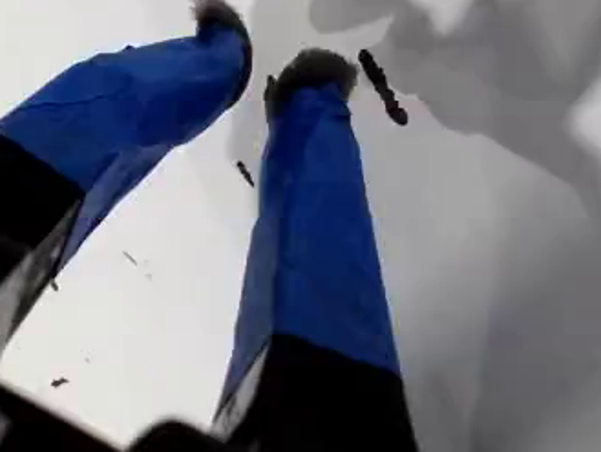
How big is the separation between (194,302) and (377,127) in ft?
0.24

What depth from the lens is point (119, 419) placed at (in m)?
0.25

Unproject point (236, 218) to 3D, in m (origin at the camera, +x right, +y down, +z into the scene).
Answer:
(-0.015, -0.002, 0.207)

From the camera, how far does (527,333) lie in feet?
0.56

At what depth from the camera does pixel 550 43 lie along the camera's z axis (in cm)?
15.2

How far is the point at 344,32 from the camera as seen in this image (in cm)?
17.4

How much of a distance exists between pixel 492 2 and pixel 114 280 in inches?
5.08

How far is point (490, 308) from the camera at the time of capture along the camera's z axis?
17.5 cm

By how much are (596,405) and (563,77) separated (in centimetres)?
6.0

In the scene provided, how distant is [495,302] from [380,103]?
44 millimetres

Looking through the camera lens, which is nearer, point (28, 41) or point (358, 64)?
point (358, 64)

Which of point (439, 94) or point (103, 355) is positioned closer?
point (439, 94)

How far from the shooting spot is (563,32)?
151mm

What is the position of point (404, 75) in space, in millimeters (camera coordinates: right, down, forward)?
(20, -29, 170)

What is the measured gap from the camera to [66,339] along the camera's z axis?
0.846 ft

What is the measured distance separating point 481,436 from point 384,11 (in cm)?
8.7

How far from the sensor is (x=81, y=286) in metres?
0.25

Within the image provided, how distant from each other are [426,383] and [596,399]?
3.5cm

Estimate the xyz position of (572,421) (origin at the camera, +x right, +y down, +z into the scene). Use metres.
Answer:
(0.050, 0.036, 0.172)

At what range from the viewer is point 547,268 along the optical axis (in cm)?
16.5
